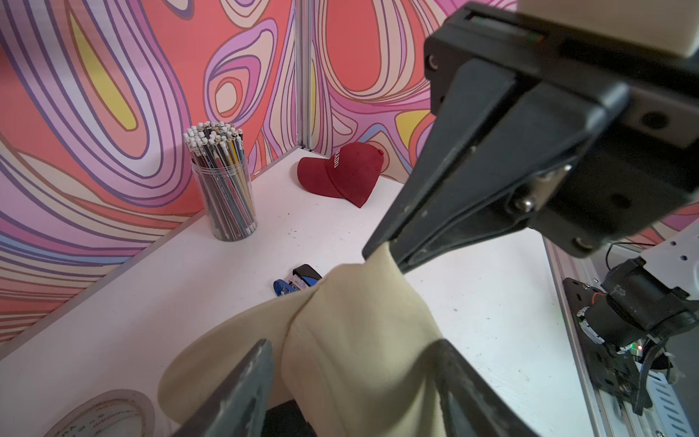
How far forward must the end effector still travel before its fingertips come level with the pencil cup?
1: 56.0cm
2: 31.6cm
3: 99.1cm
Answer: 2
Determine whether the pencil cup is positioned to the right of the gripper in the frame.
1: Yes
2: No
Answer: 2
